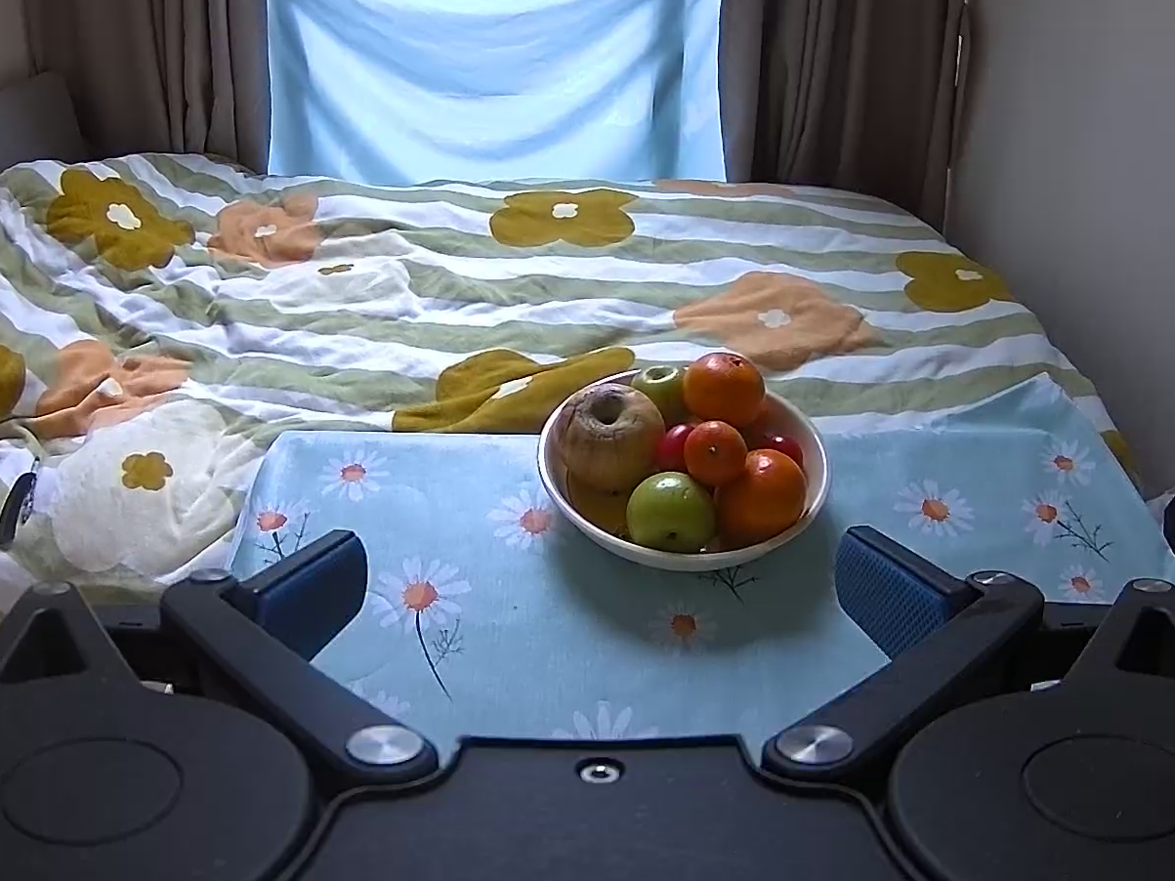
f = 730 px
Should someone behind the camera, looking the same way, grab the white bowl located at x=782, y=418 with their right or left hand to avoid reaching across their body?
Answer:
right
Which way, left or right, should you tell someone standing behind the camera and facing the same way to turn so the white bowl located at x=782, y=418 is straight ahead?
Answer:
right
